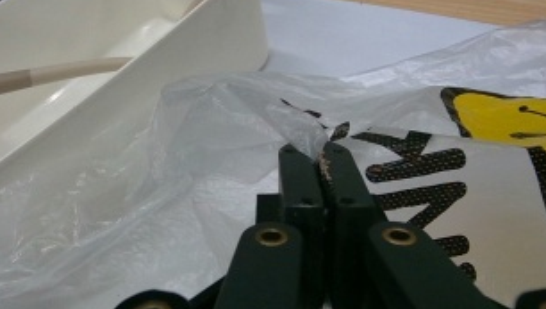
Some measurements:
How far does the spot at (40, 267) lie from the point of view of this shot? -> 223 mm
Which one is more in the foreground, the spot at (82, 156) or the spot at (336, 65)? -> The spot at (82, 156)
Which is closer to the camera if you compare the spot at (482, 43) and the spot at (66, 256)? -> The spot at (66, 256)
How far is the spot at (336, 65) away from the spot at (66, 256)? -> 237 mm
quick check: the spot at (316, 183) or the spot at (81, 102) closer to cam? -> The spot at (316, 183)
